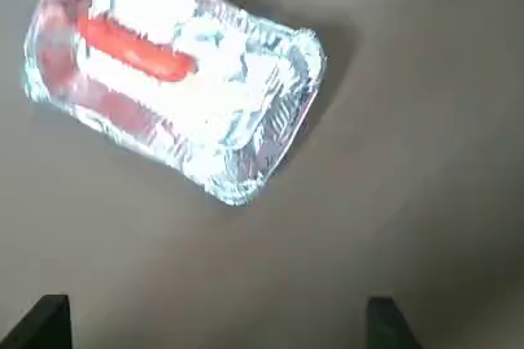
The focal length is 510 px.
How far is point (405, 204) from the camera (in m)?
0.462
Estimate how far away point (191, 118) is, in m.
0.442
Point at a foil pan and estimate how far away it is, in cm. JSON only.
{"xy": [190, 81], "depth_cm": 43.6}
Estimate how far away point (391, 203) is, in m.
0.464
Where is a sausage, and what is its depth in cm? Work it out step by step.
Location: (158, 61)
Edges: (78, 23), (187, 74)
Apparent span = sqrt((187 - 78)^2 + (74 - 23)^2) = 120 px
True span ≈ 10.1 cm
Distance = focal length * true span / apparent span = 510 * 10.1 / 120 = 42.9 cm
